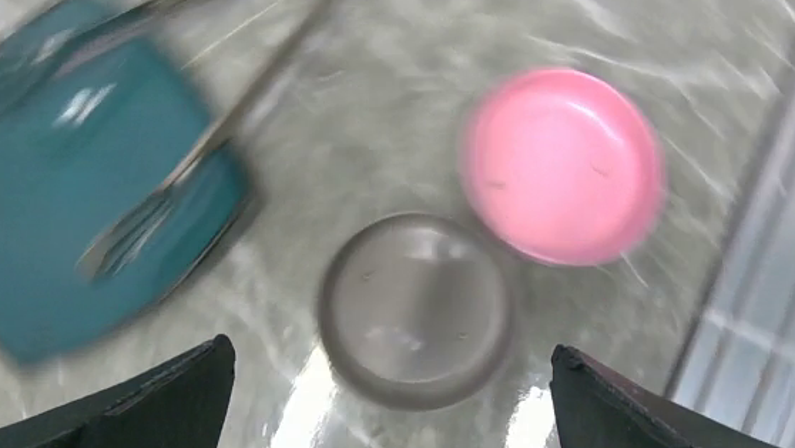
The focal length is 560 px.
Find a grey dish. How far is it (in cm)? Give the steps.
Location: (416, 311)
Endpoints: (416, 213), (416, 410)
Size in the image = 410 - 213 = 197 px
Real size: about 10.9 cm
Distance from the camera = focal length * real size / size in the image = 560 * 10.9 / 197 = 31.0 cm
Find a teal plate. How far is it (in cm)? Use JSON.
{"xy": [52, 171], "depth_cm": 33.1}
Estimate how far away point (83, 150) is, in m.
0.331
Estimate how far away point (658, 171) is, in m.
0.308
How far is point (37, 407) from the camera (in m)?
0.335
